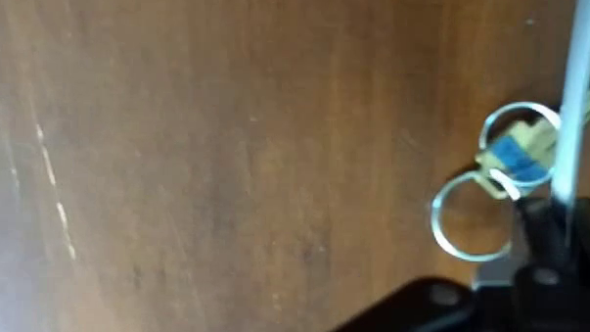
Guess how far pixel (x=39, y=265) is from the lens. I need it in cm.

about 20 cm

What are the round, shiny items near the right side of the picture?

They are two silver-colored metal rings that look like key rings.

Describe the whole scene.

A brown wooden surface with some pale scratches on the left fills most of the view. On the right are two silver metal rings with a tan and blue item between them. Dark parts of what looks like a gripper show at the lower right, and a pale, thin bar runs down the right edge.

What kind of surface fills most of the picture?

A brown wooden surface

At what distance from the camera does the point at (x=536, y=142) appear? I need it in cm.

about 18 cm

